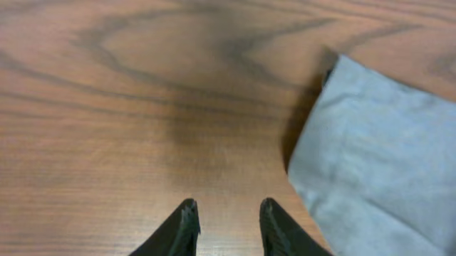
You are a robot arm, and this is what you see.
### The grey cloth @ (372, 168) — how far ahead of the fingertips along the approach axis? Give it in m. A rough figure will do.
0.09

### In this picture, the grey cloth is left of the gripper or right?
right

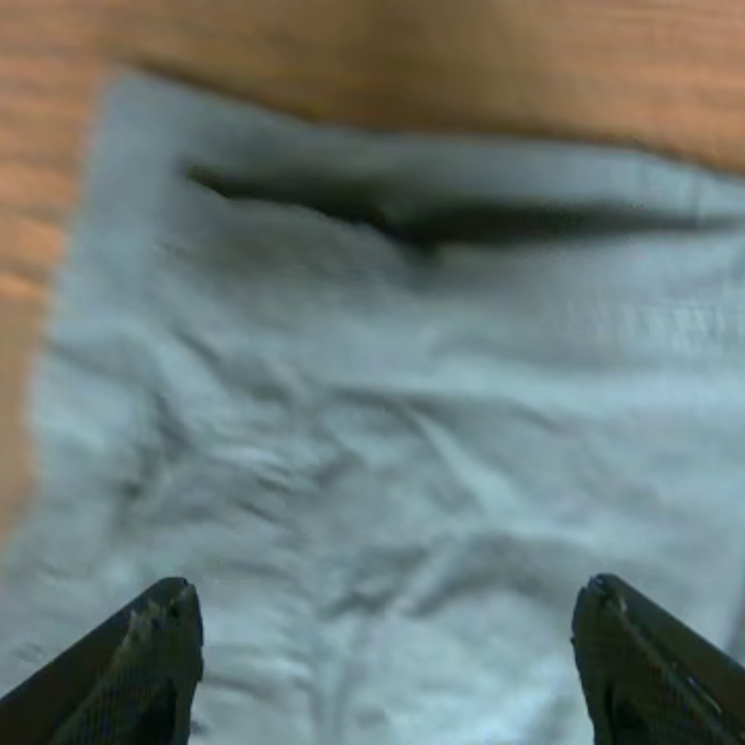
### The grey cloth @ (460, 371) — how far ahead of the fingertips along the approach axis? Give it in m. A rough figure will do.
0.12

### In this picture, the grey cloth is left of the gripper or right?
right

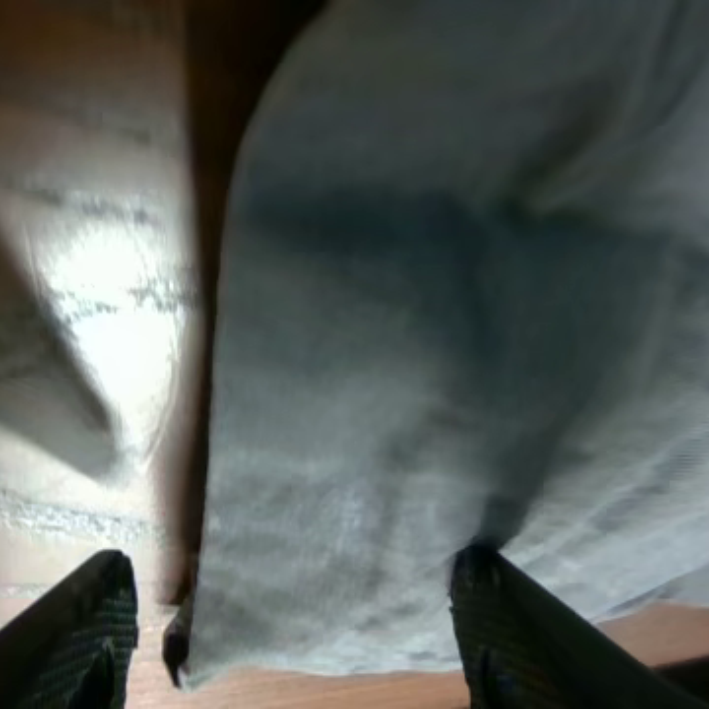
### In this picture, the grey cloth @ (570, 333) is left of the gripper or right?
right

